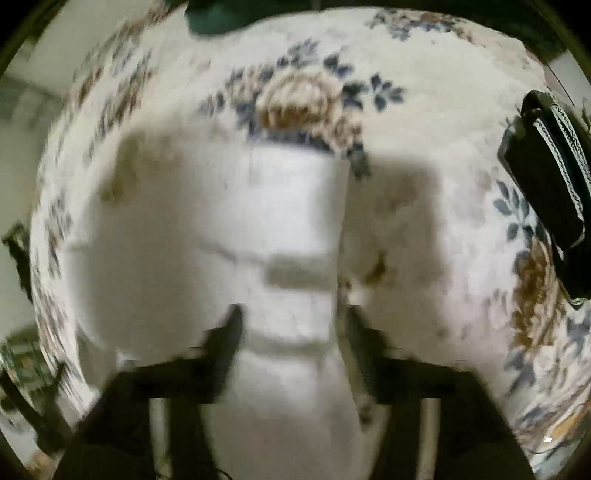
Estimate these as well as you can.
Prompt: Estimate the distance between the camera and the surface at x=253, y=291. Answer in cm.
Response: 17.1 cm

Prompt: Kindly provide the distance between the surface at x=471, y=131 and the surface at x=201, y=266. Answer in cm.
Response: 27.2 cm

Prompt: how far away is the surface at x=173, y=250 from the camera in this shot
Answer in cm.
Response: 18.6 cm

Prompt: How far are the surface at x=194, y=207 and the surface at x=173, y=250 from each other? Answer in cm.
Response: 4.3 cm

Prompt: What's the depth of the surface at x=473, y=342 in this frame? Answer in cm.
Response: 13.1 cm

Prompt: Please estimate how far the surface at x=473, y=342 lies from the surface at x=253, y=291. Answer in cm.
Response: 18.7 cm

